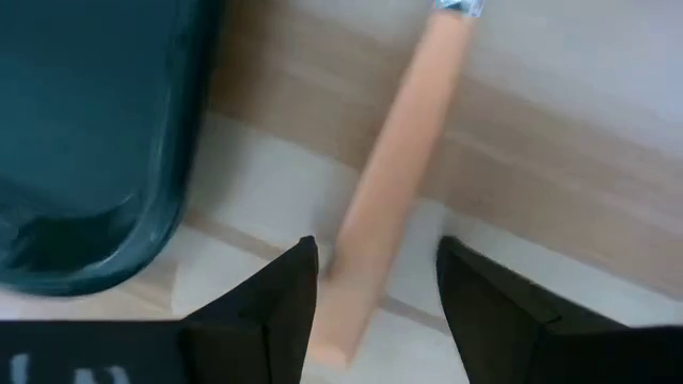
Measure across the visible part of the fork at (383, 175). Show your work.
Real size: about 1.7 cm
Endpoints: (365, 168), (418, 188)
Apparent size = sqrt((418 - 365)^2 + (188 - 168)^2) = 57 px
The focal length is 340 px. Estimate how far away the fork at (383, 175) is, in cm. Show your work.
Distance = focal length * real size / apparent size = 340 * 1.7 / 57 = 10.1 cm
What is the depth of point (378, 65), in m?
0.096
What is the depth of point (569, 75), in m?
0.088
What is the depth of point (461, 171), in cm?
10.3
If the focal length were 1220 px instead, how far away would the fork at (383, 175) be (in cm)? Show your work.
Distance = focal length * real size / apparent size = 1220 * 1.7 / 57 = 36.4 cm
